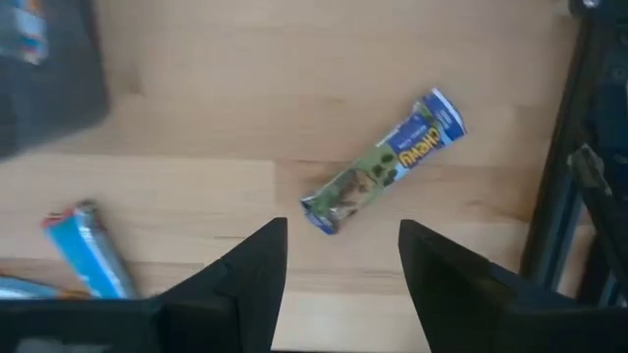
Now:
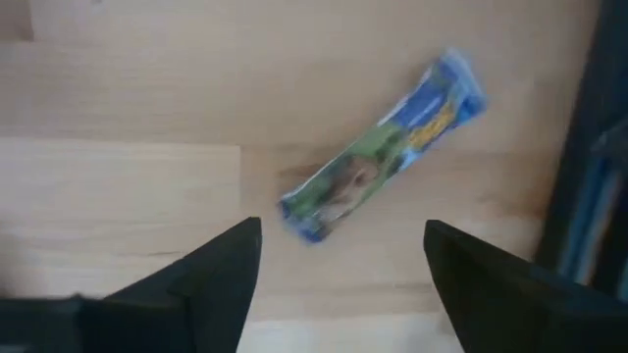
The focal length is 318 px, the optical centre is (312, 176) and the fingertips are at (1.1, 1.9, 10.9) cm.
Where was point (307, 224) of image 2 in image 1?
[323, 220]
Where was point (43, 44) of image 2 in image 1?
[146, 94]
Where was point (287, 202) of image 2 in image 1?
[308, 203]
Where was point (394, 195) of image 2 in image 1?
[393, 200]
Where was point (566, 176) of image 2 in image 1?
[547, 185]
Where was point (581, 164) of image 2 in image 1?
[557, 176]
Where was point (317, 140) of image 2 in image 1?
[332, 156]
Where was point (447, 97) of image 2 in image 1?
[431, 126]
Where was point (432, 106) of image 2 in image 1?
[418, 132]
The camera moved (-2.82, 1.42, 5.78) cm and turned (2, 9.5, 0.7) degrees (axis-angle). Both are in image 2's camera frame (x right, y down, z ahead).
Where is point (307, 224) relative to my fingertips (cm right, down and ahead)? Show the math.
In image 1: (323, 220)
Lens distortion: small
Without the rotation = (323, 220) rotated by (-2, -9.5, -0.7) degrees = (271, 232)
Disparity in x = 271 - 307 = -36 px
Pixels from centre = 271 - 312 = -41 px
Depth = (focal length * move right - pixels from centre * move ahead) / disparity = (318 * (-2.82) - (-41) * 5.78) / (-36) = (-896.76 - (-236.98)) / (-36) = -659.78 / (-36) = 18.3 cm
Right of the camera = (x - centre x) * depth / focal length = (307 - 312) * 18.3 / 318 = -0.3 cm
Down from the camera = (y - centre y) * depth / focal length = (224 - 176) * 18.3 / 318 = 2.8 cm
From the fingertips = (right, down, depth) - fingertips = (-0.3, 2.8, 18.3) - (1.1, 1.9, 10.9) = (-1.4, 0.9, 7.4) cm
Between the fingers? no
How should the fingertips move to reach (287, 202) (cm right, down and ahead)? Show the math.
In image 1: (308, 203)
Lens distortion: small
Without the rotation = (308, 203) rotated by (-2, -9.5, -0.7) degrees = (255, 215)
Disparity in x = 255 - 287 = -32 px
Pixels from centre = 255 - 312 = -57 px
Depth = (focal length * move right - pixels from centre * move ahead) / disparity = (318 * (-2.82) - (-57) * 5.78) / (-32) = (-896.76 - (-329.46)) / (-32) = -567.3 / (-32) = 17.7 cm
Right of the camera = (x - centre x) * depth / focal length = (287 - 312) * 17.7 / 318 = -1.4 cm
Down from the camera = (y - centre y) * depth / focal length = (202 - 176) * 17.7 / 318 = 1.4 cm
From the fingertips = (right, down, depth) - fingertips = (-1.4, 1.4, 17.7) - (1.1, 1.9, 10.9) = (-2.5, -0.5, 6.8) cm
Between the fingers? no
